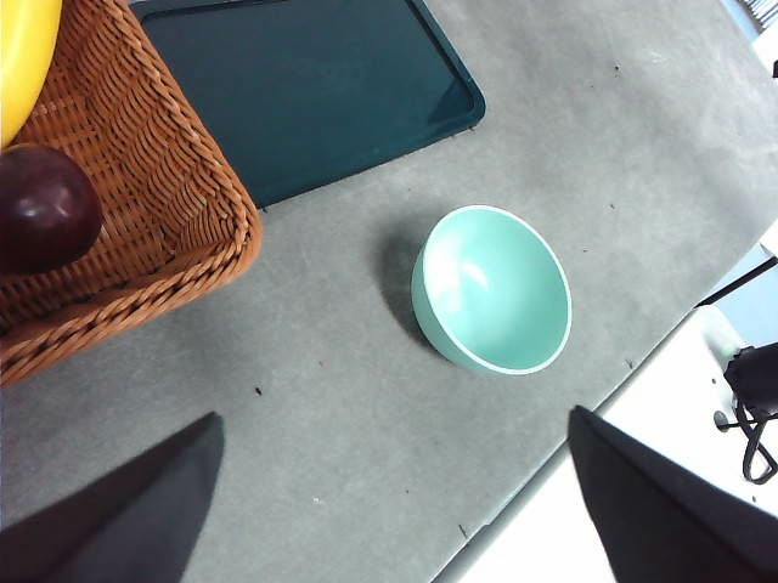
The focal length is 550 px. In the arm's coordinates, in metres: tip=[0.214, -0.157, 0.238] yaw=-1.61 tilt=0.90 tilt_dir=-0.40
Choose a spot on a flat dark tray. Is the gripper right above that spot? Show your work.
Flat dark tray: pixel (304, 85)
Where the gripper would land: (242, 512)
Offset right in the picture ≈ 0.007 m
Offset up in the picture ≈ 0.300 m
Picture right, in the arm's axes = (cos(yaw), sin(yaw)) = (cos(-1.61), sin(-1.61)) = (-0.039, -0.999)
Picture up, in the arm's axes = (-sin(yaw), cos(yaw)) = (0.999, -0.039)
Move = offset right × picture right + offset up × picture up = 0.007 × (-0.039, -0.999) + 0.300 × (0.999, -0.039) = (0.299, -0.019) m
New position = tip + move = (0.214, -0.157) + (0.299, -0.019) = (0.513, -0.176) m
Length of the move = √(0.299² + (-0.019)²) = 0.300 m
Lined up (within 0.02 m)? 0.300 ≥ 0.02, so no
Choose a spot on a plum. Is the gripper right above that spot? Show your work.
Plum: pixel (44, 208)
Where the gripper would land: (242, 512)
Offset right in the picture ≈ -0.113 m
Offset up in the picture ≈ 0.115 m
Picture right, in the arm's axes = (cos(yaw), sin(yaw)) = (cos(-1.61), sin(-1.61)) = (-0.039, -0.999)
Picture up, in the arm's axes = (-sin(yaw), cos(yaw)) = (0.999, -0.039)
Move = offset right × picture right + offset up × picture up = -0.113 × (-0.039, -0.999) + 0.115 × (0.999, -0.039) = (0.119, 0.108) m
New position = tip + move = (0.214, -0.157) + (0.119, 0.108) = (0.333, -0.049) m
Length of the move = √(0.119² + 0.108²) = 0.161 m
Lined up (within 0.02 m)? 0.161 ≥ 0.02, so no
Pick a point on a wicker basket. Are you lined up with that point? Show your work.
Wicker basket: pixel (172, 205)
Where the gripper would land: (242, 512)
Offset right in the picture ≈ -0.064 m
Offset up in the picture ≈ 0.159 m
Picture right, in the arm's axes = (cos(yaw), sin(yaw)) = (cos(-1.61), sin(-1.61)) = (-0.039, -0.999)
Picture up, in the arm's axes = (-sin(yaw), cos(yaw)) = (0.999, -0.039)
Move = offset right × picture right + offset up × picture up = -0.064 × (-0.039, -0.999) + 0.159 × (0.999, -0.039) = (0.161, 0.058) m
New position = tip + move = (0.214, -0.157) + (0.161, 0.058) = (0.375, -0.099) m
Length of the move = √(0.161² + 0.058²) = 0.171 m
Lined up (within 0.02 m)? 0.171 ≥ 0.02, so no
